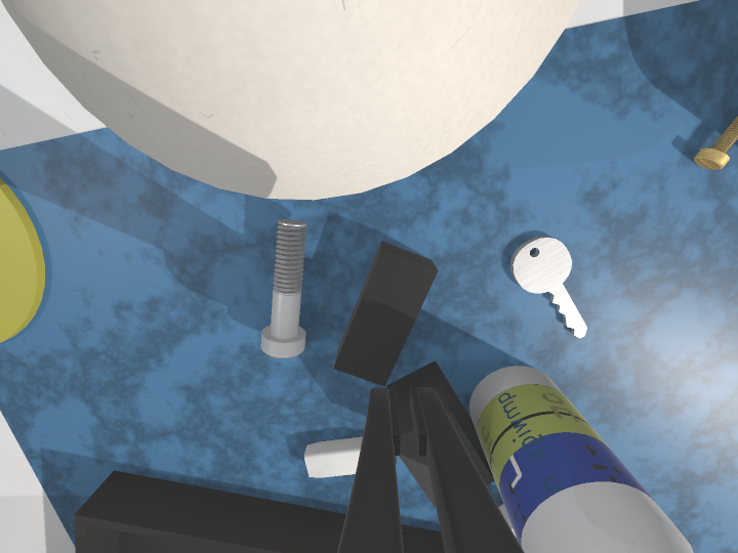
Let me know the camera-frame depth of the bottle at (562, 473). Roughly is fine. Estimated at 107 millimeters.
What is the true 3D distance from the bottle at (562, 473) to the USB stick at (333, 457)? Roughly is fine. Approximately 101 millimeters.
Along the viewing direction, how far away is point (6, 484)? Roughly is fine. 192 millimeters, roughly.
